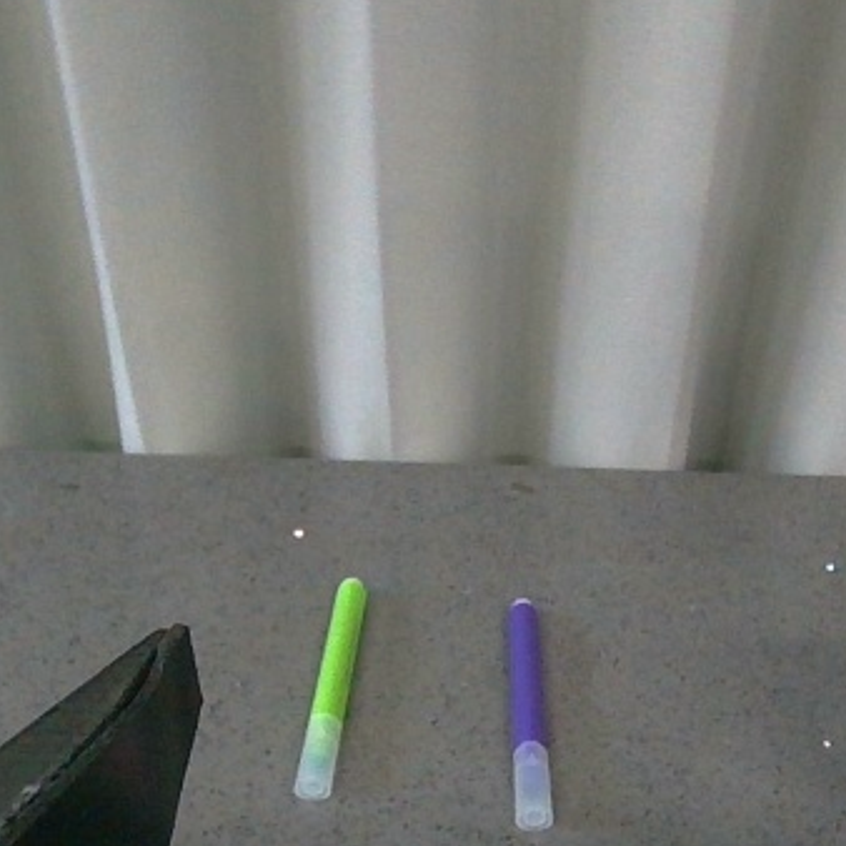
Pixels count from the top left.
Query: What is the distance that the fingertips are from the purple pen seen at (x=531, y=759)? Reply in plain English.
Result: Distance from the fingertips to the purple pen seen at (x=531, y=759): 34.6 centimetres.
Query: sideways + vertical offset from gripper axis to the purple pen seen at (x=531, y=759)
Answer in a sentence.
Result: The gripper should go 0.5 centimetres to the right and 25.8 centimetres down.
